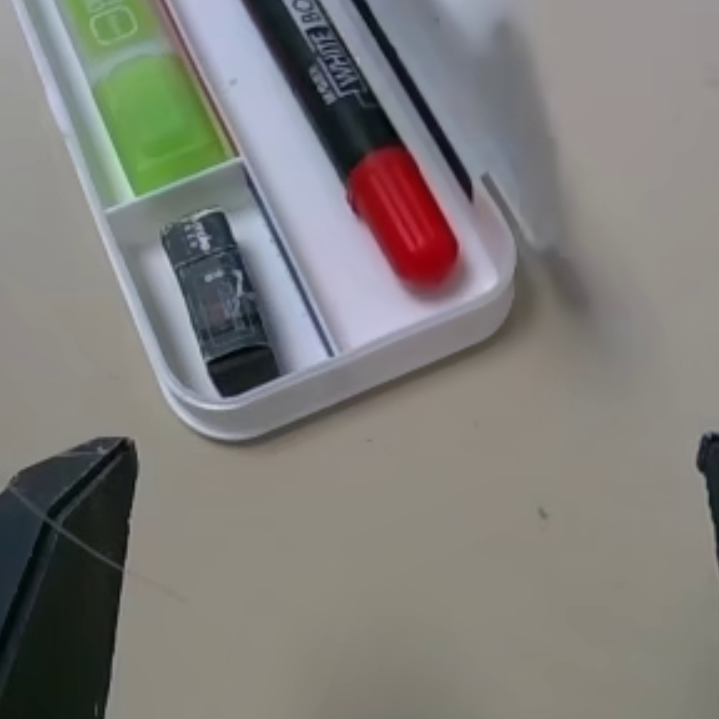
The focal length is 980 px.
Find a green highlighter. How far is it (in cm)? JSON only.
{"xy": [156, 116], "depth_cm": 25.1}
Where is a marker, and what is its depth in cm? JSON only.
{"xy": [390, 193], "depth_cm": 23.2}
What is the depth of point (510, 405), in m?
0.220
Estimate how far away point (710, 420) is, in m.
0.214
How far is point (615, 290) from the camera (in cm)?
23.0
